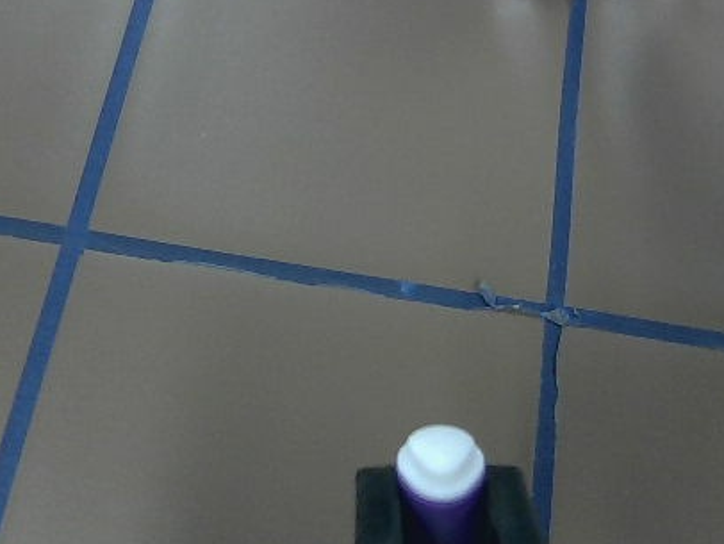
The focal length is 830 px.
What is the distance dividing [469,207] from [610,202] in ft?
0.26

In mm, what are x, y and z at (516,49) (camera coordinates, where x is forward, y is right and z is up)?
(477, 90, 131)

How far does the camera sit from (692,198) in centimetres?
46.0

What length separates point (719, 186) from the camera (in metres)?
0.47

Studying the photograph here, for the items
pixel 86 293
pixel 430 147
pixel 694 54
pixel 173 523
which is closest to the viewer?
pixel 173 523

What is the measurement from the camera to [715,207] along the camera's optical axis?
46.0 centimetres

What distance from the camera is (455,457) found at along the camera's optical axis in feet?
0.47

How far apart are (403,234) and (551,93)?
0.413ft

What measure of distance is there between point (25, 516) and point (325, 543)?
13.3cm

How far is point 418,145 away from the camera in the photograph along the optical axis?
45.1 cm

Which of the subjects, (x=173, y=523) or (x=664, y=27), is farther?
(x=664, y=27)

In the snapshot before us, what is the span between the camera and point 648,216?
1.488 feet

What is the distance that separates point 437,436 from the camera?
149mm

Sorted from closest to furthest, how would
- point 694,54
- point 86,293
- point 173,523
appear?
point 173,523 < point 86,293 < point 694,54

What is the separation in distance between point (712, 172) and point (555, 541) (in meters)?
0.23

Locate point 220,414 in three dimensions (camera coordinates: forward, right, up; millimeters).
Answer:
(396, -67, -67)

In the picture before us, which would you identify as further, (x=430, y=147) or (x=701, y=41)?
(x=701, y=41)

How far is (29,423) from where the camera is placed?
38.5 centimetres

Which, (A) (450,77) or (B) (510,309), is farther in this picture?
(A) (450,77)

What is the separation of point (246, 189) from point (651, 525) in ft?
0.85

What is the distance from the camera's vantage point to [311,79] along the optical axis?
45.6cm

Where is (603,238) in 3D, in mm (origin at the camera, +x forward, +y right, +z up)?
(447, 131, 18)

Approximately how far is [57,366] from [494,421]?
21.1cm
